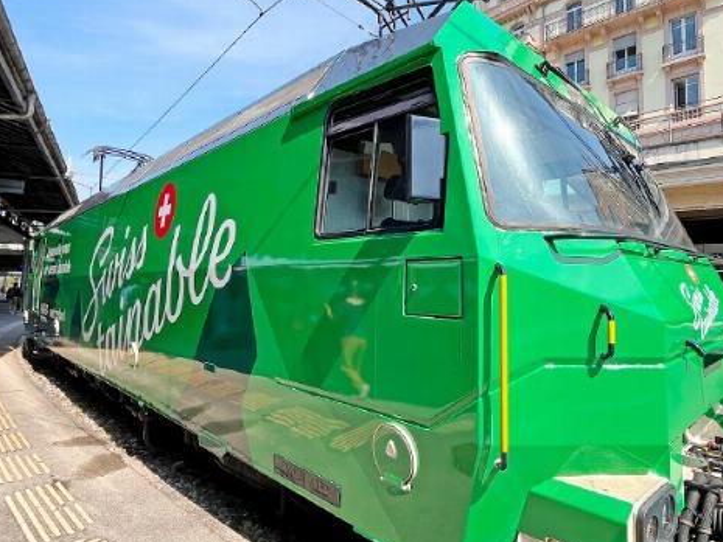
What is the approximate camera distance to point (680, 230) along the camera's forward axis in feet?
10.6

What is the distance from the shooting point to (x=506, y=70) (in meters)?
2.34

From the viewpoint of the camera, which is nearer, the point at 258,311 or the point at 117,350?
the point at 258,311

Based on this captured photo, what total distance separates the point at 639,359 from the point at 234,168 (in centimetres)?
278

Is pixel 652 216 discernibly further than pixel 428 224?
Yes

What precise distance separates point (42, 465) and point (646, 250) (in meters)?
5.22

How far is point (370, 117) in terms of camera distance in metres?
2.55

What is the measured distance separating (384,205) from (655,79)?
32.1 m

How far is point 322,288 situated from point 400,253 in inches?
22.8

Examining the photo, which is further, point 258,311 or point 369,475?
point 258,311

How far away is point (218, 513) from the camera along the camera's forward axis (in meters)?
4.32

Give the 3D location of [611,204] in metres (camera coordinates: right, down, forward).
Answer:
(1.20, -0.32, 2.45)

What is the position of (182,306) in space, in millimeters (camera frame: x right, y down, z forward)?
(-1342, 276, 4264)

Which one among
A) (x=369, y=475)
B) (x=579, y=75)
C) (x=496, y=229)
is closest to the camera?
(x=496, y=229)

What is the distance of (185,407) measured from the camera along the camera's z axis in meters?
4.22

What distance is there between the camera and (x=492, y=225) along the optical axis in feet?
6.41

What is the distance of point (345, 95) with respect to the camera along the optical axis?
2715 millimetres

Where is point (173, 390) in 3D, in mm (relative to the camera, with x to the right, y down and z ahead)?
(-1471, 955, 4421)

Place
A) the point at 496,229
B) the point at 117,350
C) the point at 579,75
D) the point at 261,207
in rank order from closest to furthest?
the point at 496,229
the point at 261,207
the point at 117,350
the point at 579,75

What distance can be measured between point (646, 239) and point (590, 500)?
1.25 metres

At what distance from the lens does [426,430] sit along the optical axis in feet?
6.74

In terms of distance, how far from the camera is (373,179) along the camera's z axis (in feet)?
8.14

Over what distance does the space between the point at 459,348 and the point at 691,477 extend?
1.53 m
